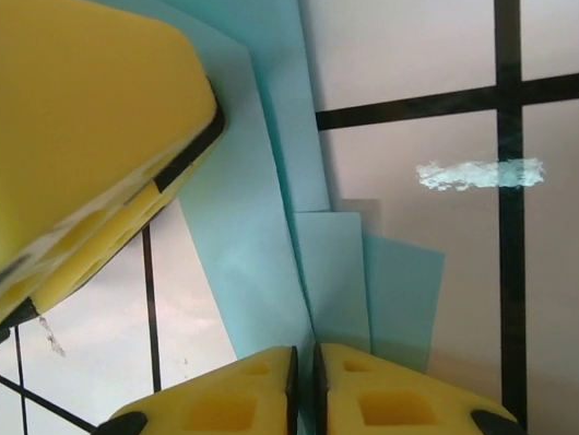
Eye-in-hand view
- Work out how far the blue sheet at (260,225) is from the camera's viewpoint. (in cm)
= 10
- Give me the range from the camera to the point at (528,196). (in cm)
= 7
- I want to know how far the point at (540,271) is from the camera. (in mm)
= 71
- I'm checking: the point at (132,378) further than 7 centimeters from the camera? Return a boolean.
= true
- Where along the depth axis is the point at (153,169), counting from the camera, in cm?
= 6
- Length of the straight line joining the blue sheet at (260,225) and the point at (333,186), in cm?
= 2
